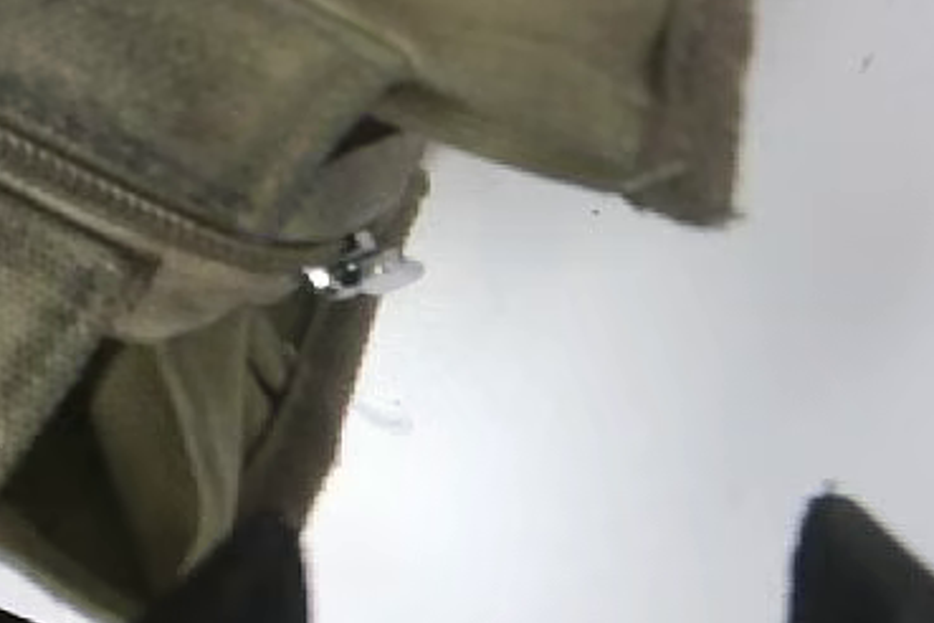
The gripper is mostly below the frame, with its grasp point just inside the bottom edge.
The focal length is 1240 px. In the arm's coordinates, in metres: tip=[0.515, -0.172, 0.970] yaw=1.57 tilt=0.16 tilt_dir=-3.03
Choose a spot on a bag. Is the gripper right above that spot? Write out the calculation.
Bag: at (115, 59)
Where the gripper would land: (555, 241)
Error right in the picture ≈ -0.036 m
Error up in the picture ≈ 0.052 m
Picture right, in the arm's axes = (cos(yaw), sin(yaw)) = (cos(1.57), sin(1.57)) = (0.001, 1.000)
Picture up, in the arm's axes = (-sin(yaw), cos(yaw)) = (-1.000, 0.001)
Move = error right × picture right + error up × picture up = -0.036 × (0.001, 1.000) + 0.052 × (-1.000, 0.001) = (-0.052, -0.036) m
Target = tip + move = (0.515, -0.172) + (-0.052, -0.036) = (0.463, -0.208) m
Distance to move = √((-0.052)² + (-0.036)²) = 0.063 m
Lined up (within 0.02 m)? 0.063 ≥ 0.02, so no
